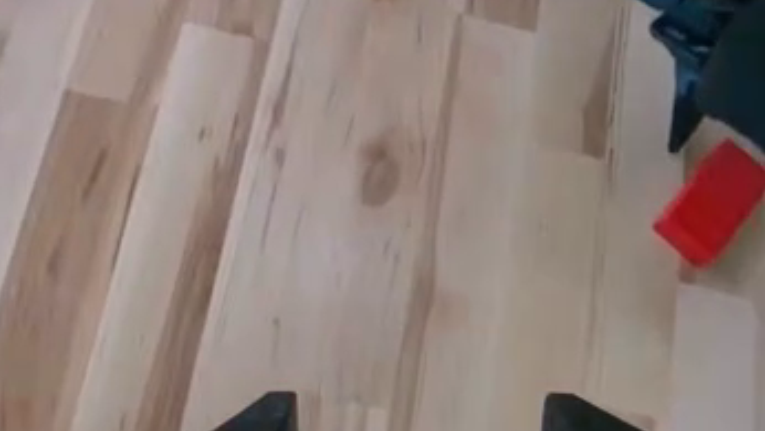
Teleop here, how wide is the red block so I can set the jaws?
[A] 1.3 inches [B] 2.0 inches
A
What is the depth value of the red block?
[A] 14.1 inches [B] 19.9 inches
A
